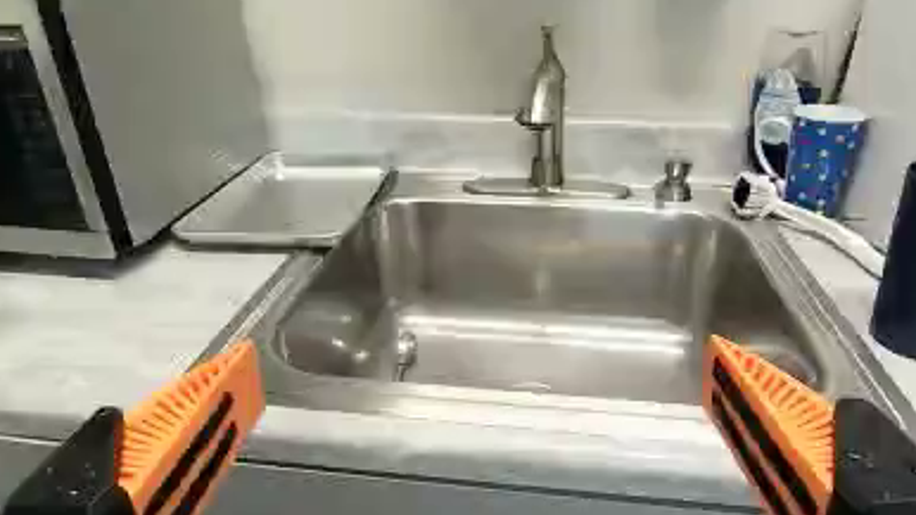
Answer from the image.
- which nearer the microwave vs the counter: The counter
- greater camera distance (the patterned blue cup, the steel sink): The steel sink
- the shallow metal tray camera depth: 32.9in
- the patterned blue cup real-world length: 5.5in
